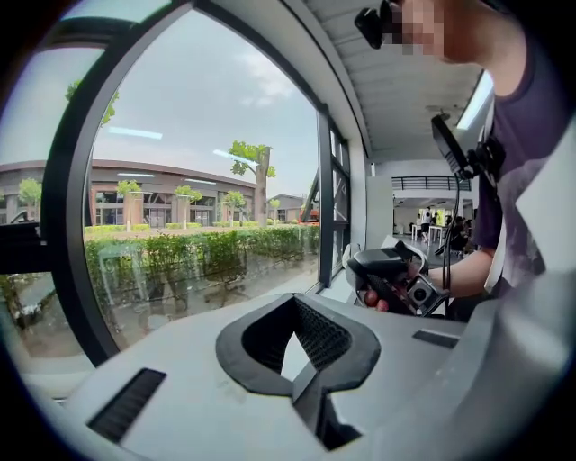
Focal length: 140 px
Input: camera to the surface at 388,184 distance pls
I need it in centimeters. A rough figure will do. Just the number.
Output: 143
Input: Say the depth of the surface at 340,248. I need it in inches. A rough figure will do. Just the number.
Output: 69
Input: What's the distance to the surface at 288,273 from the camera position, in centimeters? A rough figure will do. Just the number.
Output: 96
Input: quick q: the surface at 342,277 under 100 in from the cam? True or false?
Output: True.
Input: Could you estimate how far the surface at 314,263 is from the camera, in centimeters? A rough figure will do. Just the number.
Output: 122
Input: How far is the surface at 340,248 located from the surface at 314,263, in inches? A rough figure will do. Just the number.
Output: 28
